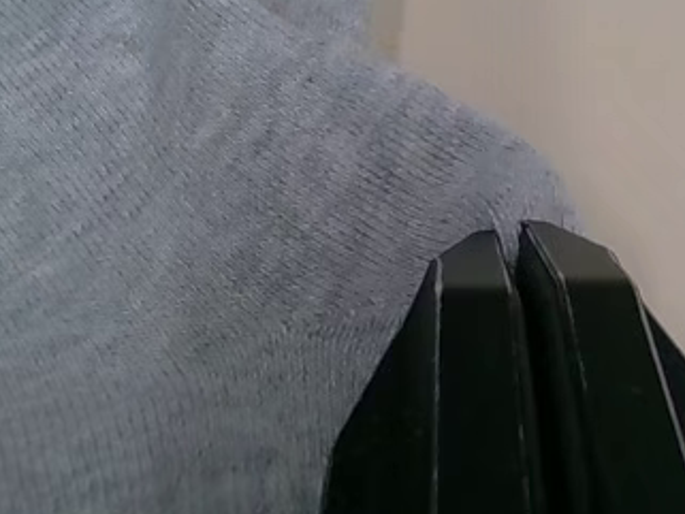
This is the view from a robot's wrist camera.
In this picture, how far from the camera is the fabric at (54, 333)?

4 inches.

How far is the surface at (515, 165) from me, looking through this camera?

4 inches.

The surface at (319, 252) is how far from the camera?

4 inches.

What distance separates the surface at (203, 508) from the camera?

3 inches.

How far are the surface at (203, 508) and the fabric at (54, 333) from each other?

1 inch.

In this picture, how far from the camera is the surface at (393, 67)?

4 inches.

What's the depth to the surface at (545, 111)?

4 inches.

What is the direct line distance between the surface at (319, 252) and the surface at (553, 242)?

1 inch.

